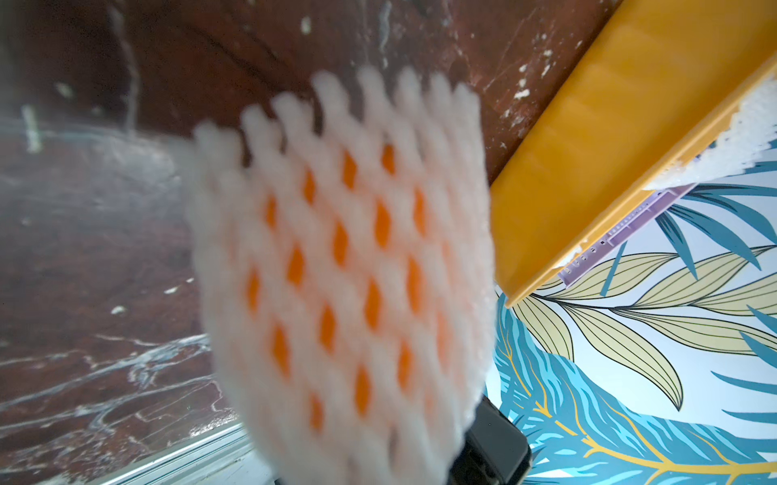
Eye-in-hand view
Test item: indicate whether the yellow tray at [646, 102] is located left or right of the gripper.
Answer: Right
Determine if the end effector, advanced 0.2 metres along its pointing direction, would still be short of the yellow tray at [646, 102]. Yes or no?
Answer: No
